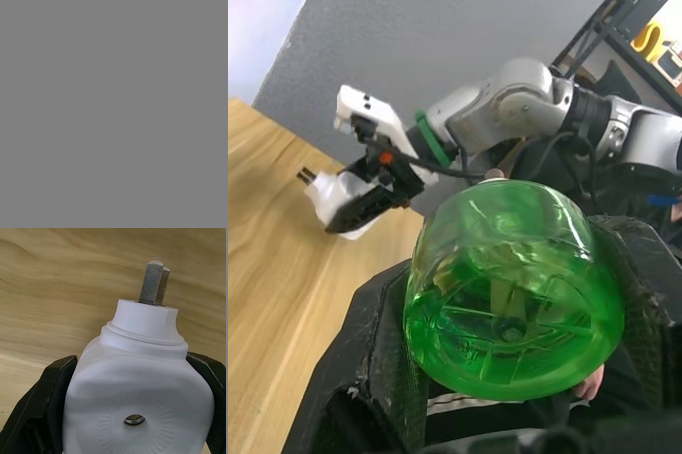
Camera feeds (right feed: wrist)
From this vantage point, how far off is the heater at (x=341, y=201)? [mm] -> approximately 398 millimetres
is point (x=484, y=92) more distant from the lens than point (x=465, y=327)
Return a boolean. -> true
Roughly how much farther back than point (x=524, y=240) is point (x=241, y=40)? [mm] -> approximately 486 millimetres
How far are the heater at (x=341, y=201) and point (x=519, y=89) from each other? [mm] -> approximately 191 millimetres
which one is more distant point (x=519, y=89) or point (x=240, y=143) -> point (x=240, y=143)
